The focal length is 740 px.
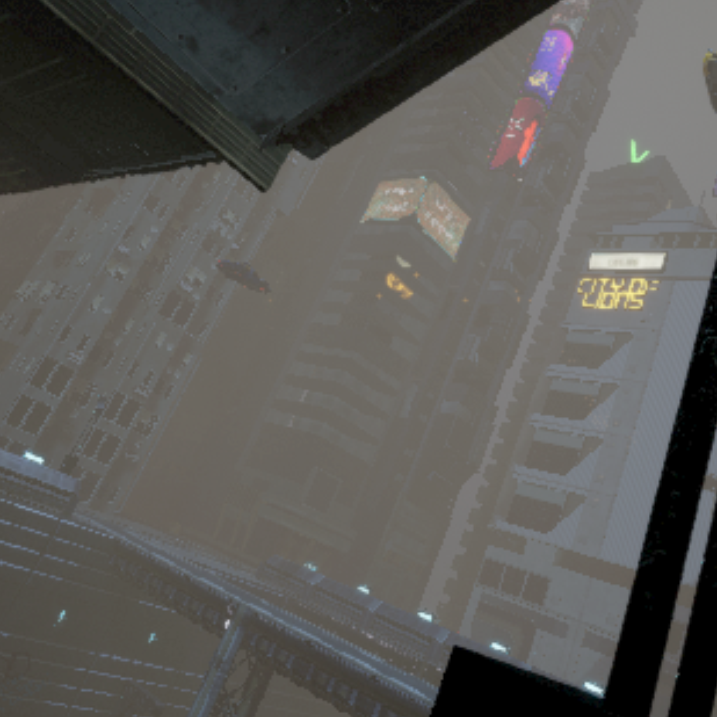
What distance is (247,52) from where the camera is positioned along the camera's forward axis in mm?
10188

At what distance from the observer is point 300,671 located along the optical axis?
33.5 metres

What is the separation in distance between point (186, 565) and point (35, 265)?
112 ft

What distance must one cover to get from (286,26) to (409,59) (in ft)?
5.67

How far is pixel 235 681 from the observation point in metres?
54.3

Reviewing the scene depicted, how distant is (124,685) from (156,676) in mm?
2054

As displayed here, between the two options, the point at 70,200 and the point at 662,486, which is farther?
the point at 70,200

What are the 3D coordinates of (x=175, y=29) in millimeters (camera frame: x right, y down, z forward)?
(-2412, -4473, 9931)

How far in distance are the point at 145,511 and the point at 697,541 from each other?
54.0 m

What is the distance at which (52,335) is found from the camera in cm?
5724

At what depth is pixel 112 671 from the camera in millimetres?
47769

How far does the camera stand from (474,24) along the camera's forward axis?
32.7 ft

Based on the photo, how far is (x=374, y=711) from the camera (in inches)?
1185

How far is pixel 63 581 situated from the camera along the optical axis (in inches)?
1777

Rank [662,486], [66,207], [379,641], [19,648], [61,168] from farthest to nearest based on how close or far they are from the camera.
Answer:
[66,207]
[379,641]
[19,648]
[61,168]
[662,486]

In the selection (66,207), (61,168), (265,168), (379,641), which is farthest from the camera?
(66,207)

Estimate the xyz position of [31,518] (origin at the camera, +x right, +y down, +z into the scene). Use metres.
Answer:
(-17.14, 8.19, 43.53)

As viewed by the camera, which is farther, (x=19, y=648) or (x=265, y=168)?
(x=19, y=648)

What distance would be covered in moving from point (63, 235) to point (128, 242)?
34.5ft

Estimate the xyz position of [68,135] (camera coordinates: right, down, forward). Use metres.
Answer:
(-5.21, -4.17, 13.99)

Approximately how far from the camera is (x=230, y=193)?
65.4 m

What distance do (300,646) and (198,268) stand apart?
38.0 m

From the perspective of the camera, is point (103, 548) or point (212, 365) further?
point (212, 365)
